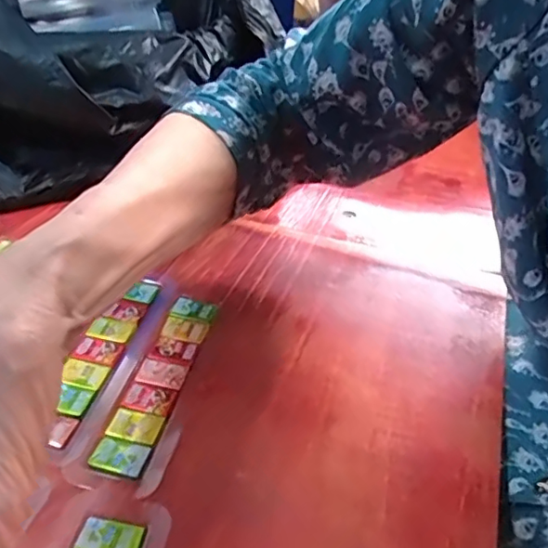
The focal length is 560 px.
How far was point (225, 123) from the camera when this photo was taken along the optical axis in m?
0.280

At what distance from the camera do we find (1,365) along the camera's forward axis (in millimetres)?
139

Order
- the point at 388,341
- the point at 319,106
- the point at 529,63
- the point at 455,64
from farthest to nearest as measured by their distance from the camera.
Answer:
1. the point at 388,341
2. the point at 319,106
3. the point at 455,64
4. the point at 529,63

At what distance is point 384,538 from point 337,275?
17.8 cm

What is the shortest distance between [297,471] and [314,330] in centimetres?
9.5

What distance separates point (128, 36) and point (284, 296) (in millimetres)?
214

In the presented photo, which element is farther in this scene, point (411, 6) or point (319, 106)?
point (319, 106)

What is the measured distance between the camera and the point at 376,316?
1.158 feet

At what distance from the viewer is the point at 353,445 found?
0.915 ft

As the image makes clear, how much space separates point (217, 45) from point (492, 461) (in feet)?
1.144

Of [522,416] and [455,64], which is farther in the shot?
[522,416]

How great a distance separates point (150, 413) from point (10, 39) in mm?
280

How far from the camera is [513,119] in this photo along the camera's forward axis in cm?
24.1

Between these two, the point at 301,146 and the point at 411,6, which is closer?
the point at 411,6

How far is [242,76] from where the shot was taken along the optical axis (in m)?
0.300

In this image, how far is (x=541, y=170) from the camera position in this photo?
25.1 cm

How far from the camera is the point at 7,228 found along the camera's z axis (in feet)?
1.312

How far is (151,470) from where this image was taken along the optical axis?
10.08 inches

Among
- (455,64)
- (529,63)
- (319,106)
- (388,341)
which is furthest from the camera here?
(388,341)

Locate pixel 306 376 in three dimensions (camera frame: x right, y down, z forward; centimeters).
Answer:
(1.8, 5.7, 31.1)

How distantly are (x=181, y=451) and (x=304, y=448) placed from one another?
2.34 inches

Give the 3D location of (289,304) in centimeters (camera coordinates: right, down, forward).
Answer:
(1.0, 1.9, 35.7)

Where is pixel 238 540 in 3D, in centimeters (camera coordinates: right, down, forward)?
(-1.5, 11.3, 23.9)
